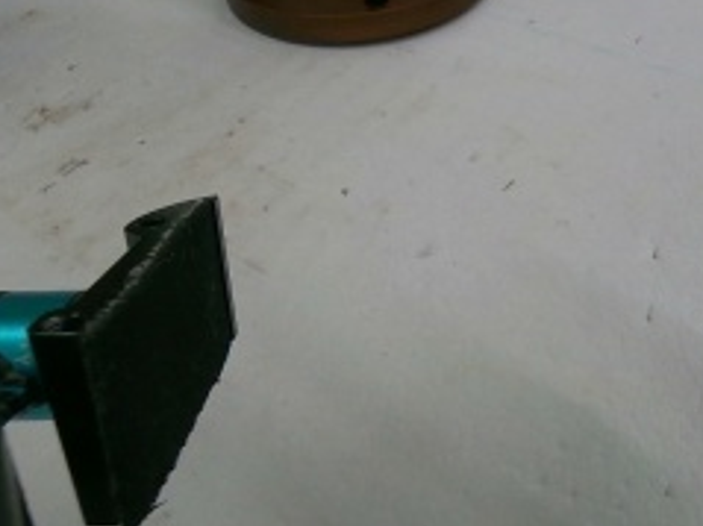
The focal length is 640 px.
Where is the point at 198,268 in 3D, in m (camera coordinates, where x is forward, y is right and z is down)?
(0.097, -0.022, 0.001)

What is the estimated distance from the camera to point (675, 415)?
0.392 ft

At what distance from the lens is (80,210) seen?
183 mm

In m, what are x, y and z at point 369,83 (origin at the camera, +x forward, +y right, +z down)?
(0.208, 0.006, -0.058)

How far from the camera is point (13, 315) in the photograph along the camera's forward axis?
83mm

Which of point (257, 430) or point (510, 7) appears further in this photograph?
point (510, 7)

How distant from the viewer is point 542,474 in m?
0.116

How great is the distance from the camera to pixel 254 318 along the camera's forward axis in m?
0.150

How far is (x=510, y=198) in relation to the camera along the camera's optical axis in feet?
0.543

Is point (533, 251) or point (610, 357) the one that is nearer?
point (610, 357)

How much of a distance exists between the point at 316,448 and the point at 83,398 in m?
0.065

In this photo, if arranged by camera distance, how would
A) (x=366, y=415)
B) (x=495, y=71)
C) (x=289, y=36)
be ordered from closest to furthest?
(x=366, y=415), (x=495, y=71), (x=289, y=36)

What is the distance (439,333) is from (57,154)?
132mm

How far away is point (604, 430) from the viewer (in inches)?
4.72

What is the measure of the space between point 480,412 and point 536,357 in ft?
0.059

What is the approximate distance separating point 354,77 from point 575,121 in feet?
0.240

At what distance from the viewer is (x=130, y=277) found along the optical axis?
80 millimetres

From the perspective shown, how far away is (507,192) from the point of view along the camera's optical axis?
0.547 feet

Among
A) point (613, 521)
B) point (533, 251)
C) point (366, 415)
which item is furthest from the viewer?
point (533, 251)

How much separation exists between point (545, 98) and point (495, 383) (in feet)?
0.337

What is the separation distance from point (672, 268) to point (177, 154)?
0.460ft

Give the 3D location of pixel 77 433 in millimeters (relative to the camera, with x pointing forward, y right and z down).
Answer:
(71, -28, 18)
